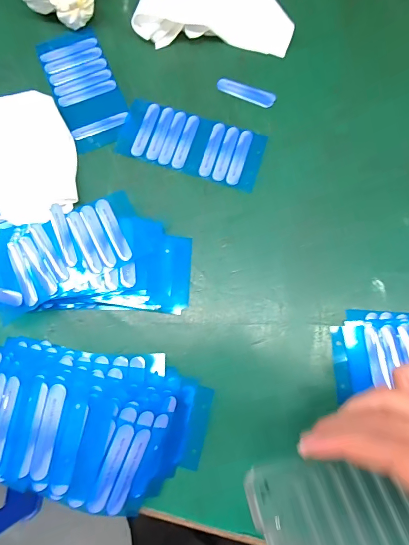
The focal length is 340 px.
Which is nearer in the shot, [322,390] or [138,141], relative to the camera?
[322,390]

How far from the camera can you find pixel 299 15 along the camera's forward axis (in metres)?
1.07

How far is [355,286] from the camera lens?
266 mm

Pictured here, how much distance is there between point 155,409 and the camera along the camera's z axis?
224mm

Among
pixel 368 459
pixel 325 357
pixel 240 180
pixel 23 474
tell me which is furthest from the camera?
pixel 240 180

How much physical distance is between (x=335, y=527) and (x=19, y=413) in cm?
18.3

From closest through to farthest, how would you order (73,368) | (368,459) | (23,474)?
(368,459)
(23,474)
(73,368)

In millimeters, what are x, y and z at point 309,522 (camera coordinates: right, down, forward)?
(52, 124, 168)

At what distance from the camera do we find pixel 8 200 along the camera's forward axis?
0.27 meters

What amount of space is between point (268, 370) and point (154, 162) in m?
0.19

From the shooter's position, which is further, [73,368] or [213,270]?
[213,270]

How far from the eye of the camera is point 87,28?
1.024 feet

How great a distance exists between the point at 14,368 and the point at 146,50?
28.5 cm

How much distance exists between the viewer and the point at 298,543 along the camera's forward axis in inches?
6.37

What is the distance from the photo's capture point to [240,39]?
304 millimetres

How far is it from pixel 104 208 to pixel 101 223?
1.2 cm

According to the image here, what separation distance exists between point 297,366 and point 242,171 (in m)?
0.16

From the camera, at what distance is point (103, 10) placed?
31.8 cm

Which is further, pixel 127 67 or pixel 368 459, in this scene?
pixel 127 67

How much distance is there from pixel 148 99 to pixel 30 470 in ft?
0.94

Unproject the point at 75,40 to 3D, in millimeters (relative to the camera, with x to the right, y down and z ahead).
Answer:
(-117, -211, 310)

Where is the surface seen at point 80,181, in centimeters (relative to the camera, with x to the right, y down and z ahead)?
(-10.0, -7.4, 27.6)

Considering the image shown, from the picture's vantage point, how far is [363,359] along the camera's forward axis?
0.25 m
